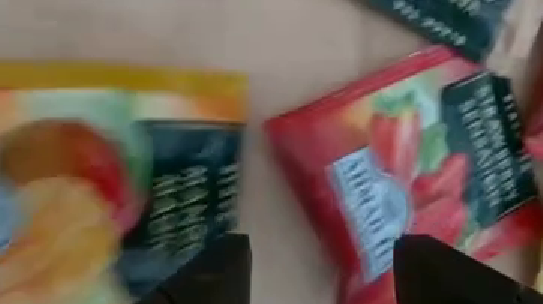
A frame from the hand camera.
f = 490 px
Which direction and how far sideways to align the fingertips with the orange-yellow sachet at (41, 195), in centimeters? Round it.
left 6
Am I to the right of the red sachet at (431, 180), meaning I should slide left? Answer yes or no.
No.
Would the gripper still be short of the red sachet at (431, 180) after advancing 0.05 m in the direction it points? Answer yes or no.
No.
